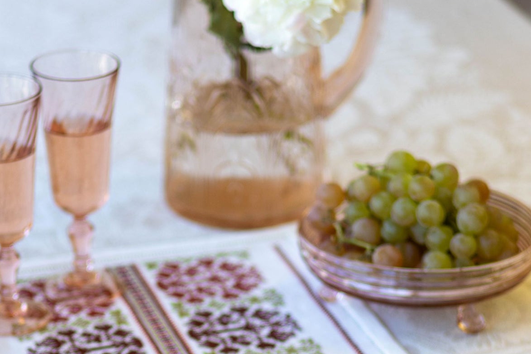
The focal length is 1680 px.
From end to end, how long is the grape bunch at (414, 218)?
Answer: Around 0.15 metres long.
